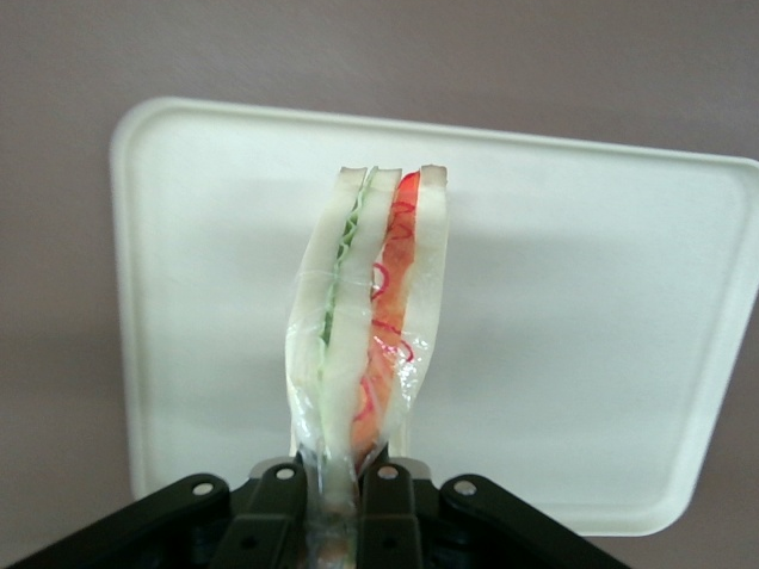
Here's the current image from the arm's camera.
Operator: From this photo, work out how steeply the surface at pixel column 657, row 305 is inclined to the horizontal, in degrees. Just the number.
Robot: 0
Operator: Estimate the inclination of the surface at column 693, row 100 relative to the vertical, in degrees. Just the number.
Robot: 90
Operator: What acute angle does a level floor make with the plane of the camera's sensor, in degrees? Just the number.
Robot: 16
